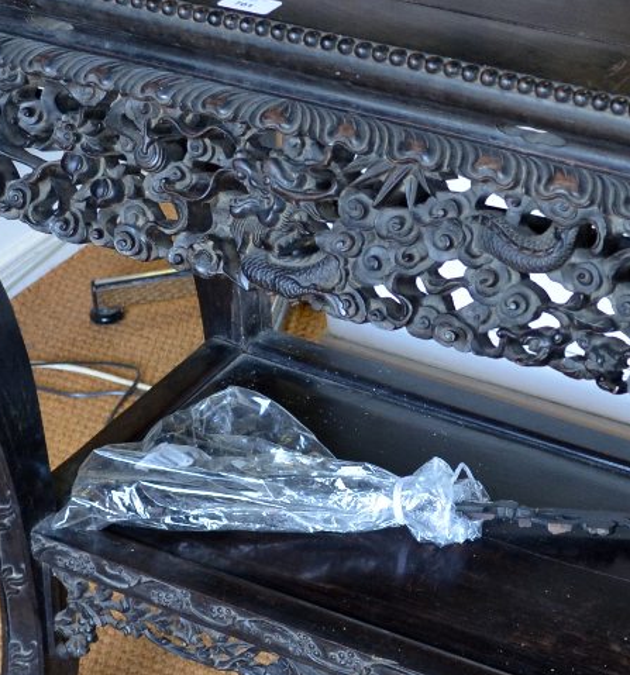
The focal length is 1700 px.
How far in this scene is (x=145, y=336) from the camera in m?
2.27

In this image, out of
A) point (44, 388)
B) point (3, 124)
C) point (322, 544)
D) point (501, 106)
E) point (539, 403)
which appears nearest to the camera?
point (501, 106)

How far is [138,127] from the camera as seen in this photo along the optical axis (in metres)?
1.10

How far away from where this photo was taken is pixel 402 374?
1.68m

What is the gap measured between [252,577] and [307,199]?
0.47m

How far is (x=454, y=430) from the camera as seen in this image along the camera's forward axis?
159 cm

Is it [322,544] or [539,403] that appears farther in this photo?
[539,403]

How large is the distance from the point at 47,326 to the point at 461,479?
3.19 feet

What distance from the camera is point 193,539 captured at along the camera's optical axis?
1.47m

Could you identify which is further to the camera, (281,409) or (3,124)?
(281,409)

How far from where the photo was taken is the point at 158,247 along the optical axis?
44.3 inches

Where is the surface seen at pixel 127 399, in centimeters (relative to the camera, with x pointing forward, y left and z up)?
(217, 24, -8)

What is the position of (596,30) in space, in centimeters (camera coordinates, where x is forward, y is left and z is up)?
(100, -17, 18)

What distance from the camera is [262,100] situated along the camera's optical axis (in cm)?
105

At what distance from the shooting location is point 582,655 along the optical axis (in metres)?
1.30

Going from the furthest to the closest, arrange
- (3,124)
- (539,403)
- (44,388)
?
(44,388), (539,403), (3,124)

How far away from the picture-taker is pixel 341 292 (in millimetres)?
1056

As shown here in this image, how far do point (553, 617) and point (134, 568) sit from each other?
353 mm

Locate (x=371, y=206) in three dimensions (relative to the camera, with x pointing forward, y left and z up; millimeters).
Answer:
(1022, -34, 78)

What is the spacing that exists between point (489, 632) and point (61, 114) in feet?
1.72

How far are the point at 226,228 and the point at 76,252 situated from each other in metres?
1.42

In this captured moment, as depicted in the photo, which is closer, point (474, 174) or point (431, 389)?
point (474, 174)

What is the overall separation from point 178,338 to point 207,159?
3.90ft
